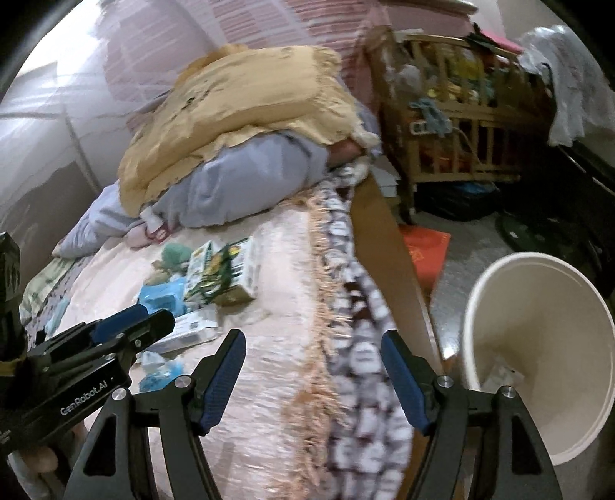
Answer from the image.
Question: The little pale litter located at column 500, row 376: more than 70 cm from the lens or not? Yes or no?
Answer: no

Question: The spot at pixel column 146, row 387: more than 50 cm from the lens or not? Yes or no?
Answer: no

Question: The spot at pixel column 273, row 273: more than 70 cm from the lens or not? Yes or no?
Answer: no

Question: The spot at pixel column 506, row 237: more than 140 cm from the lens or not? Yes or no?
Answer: no

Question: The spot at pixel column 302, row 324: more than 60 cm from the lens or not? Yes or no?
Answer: no

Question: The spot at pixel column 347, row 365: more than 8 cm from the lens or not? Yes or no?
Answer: yes

